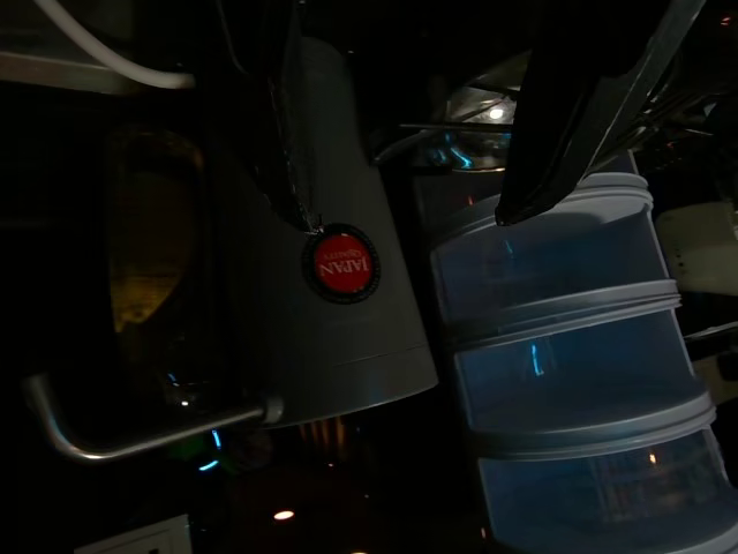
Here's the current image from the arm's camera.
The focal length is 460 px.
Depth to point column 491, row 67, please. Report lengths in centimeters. Depth: 24.8 centimeters.
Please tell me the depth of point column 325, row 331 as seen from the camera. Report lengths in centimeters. Point column 325, row 331 sits about 24.6 centimeters away.
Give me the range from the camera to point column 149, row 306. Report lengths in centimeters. I'd estimate 34.5 centimeters.
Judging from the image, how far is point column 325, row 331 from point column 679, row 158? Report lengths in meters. approx 0.525 meters
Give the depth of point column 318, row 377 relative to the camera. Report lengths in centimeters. Point column 318, row 377 sits about 24.1 centimeters away.
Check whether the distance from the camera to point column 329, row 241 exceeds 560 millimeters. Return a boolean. False
